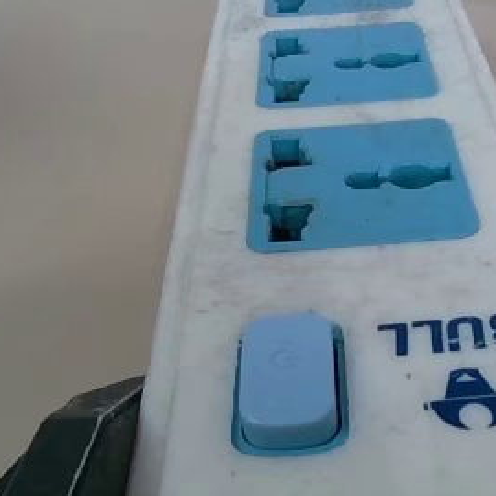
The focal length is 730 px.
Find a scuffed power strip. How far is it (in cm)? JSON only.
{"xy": [394, 445], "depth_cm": 7.6}
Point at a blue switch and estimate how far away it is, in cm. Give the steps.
Location: (287, 383)
Edge pixels: (237, 382), (337, 382)
Span in the image = 337 - 237 = 100 px
Real span: about 1.1 cm
Distance = focal length * real span / span in the image = 730 * 1.1 / 100 = 8.0 cm
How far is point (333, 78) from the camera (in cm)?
13.3
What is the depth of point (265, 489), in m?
0.072
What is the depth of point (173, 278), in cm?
9.9
